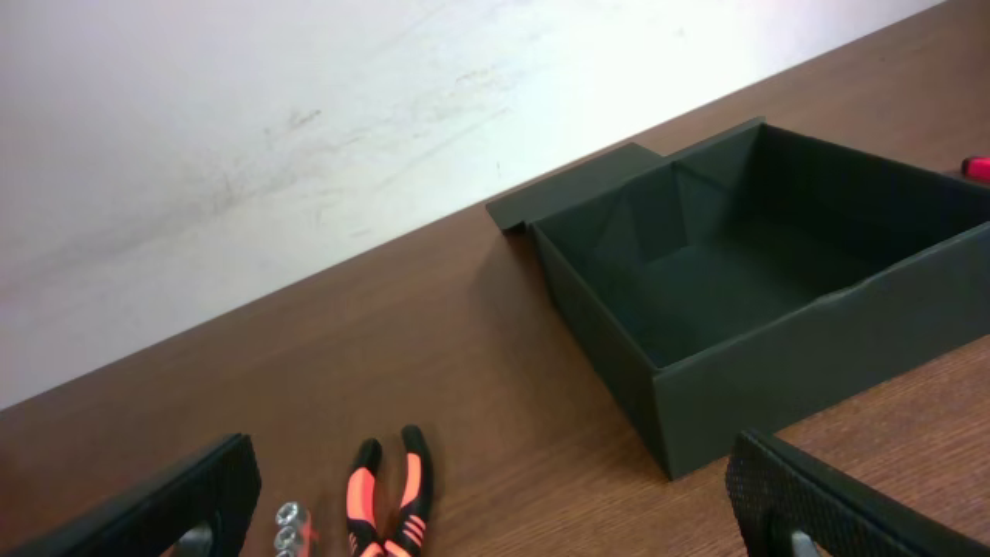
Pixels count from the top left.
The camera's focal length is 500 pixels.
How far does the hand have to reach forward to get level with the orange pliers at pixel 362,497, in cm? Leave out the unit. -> 13.7
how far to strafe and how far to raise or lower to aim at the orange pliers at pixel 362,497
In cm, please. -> left 7.8 and down 17.3
